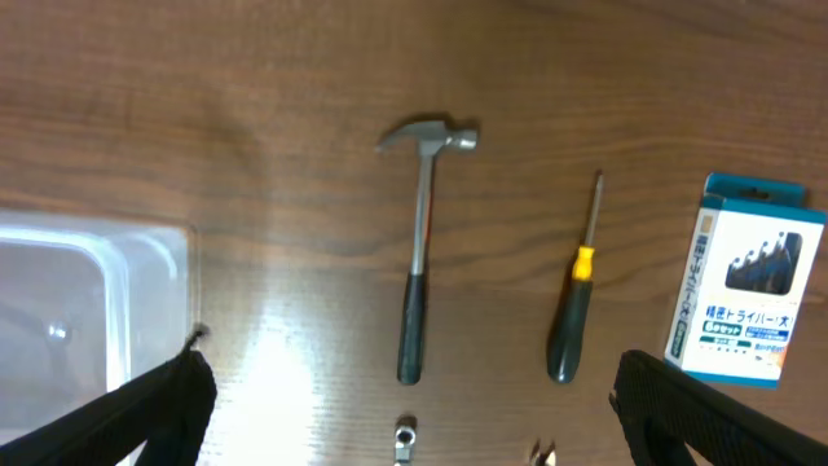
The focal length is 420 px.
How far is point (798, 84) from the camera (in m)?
0.291
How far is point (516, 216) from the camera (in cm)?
29.4
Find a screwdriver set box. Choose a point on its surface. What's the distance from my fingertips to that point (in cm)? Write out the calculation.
Where the fingertips would meet: at (409, 385), depth: about 9.5 cm
Screwdriver set box: at (757, 232), depth: about 28.3 cm
Ahead = object depth - fingertip depth = 28.3 - 9.5 = 18.8 cm
Right of the fingertips: about 23.7 cm
Down from the fingertips: about -3.4 cm
Total distance = sqrt(ahead^2 + right^2 + down^2) = sqrt(18.8^2 + 23.7^2 + (-3.4)^2) = 30.4 cm
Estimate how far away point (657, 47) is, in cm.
28.2
